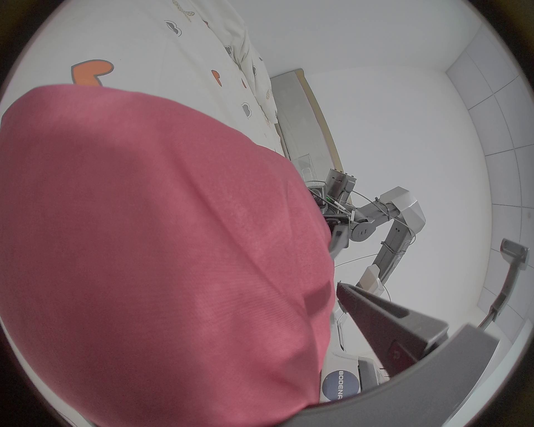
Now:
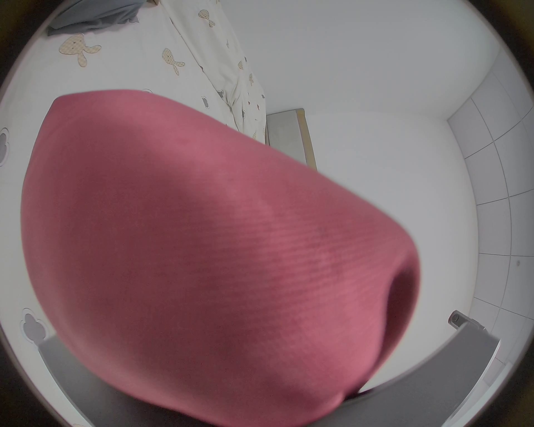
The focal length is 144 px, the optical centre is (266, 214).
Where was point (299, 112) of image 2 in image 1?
[298, 72]
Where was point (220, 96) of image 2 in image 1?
[228, 52]
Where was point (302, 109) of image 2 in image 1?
[301, 69]
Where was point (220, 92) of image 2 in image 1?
[228, 48]
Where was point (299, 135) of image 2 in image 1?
[305, 95]
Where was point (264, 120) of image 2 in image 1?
[269, 81]
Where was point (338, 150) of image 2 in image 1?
[346, 107]
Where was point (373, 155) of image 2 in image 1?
[382, 109]
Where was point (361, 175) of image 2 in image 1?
[374, 130]
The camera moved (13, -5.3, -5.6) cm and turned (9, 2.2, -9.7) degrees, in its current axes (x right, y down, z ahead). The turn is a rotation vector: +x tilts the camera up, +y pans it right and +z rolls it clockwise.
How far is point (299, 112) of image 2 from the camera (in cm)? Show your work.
In image 1: (298, 72)
Lens distortion: too large to triangulate
Depth ≈ 122.4 cm
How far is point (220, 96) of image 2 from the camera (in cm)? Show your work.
In image 1: (228, 52)
Lens distortion: too large to triangulate
Depth ≈ 46.1 cm
